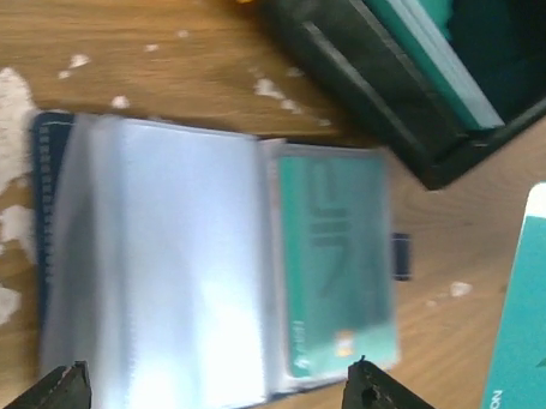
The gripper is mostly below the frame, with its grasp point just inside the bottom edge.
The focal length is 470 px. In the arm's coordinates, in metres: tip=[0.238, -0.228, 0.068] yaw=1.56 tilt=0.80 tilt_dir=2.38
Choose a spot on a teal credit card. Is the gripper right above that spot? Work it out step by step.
Teal credit card: pixel (540, 400)
Where the gripper would land: (120, 361)
Offset right in the picture: about 0.107 m
Offset up in the picture: about -0.015 m
Picture right, in the arm's axes = (cos(yaw), sin(yaw)) = (cos(1.56), sin(1.56)) = (0.011, 1.000)
Picture up, in the arm's axes = (-sin(yaw), cos(yaw)) = (-1.000, 0.011)
Move = offset right * picture right + offset up * picture up = 0.107 * (0.011, 1.000) + (-0.015) * (-1.000, 0.011) = (0.016, 0.107) m
New position = tip + move = (0.238, -0.228) + (0.016, 0.107) = (0.254, -0.121) m
Length of the move = sqrt(0.016^2 + 0.107^2) = 0.108 m
Lined up (within 0.02 m)? 0.108 >= 0.02, so no
